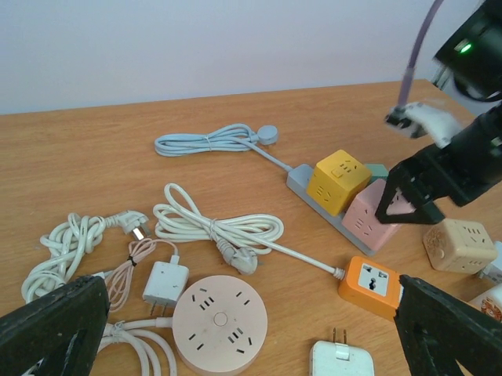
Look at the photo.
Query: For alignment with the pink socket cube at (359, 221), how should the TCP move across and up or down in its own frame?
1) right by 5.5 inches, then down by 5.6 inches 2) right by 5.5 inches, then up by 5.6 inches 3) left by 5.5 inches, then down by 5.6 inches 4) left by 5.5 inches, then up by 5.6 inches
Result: 1
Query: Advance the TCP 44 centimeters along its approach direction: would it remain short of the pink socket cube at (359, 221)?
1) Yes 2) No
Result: 2
